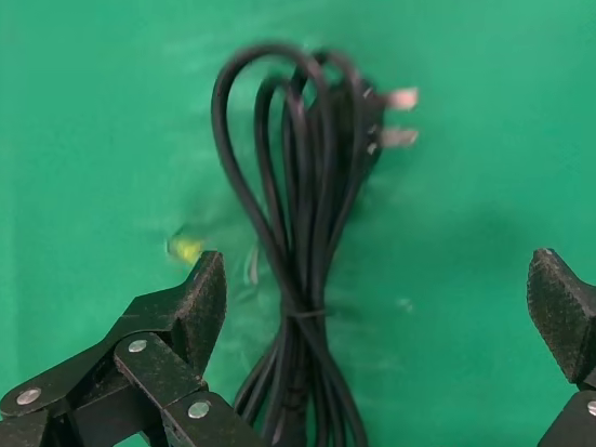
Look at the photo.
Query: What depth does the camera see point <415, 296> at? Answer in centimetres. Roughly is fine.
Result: 19
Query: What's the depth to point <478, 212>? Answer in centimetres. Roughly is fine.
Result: 18
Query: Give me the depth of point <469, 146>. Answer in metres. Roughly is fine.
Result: 0.18
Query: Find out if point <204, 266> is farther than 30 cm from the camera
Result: No.
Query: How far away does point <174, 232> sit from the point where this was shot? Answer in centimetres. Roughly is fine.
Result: 22
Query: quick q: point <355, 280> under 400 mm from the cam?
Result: Yes.
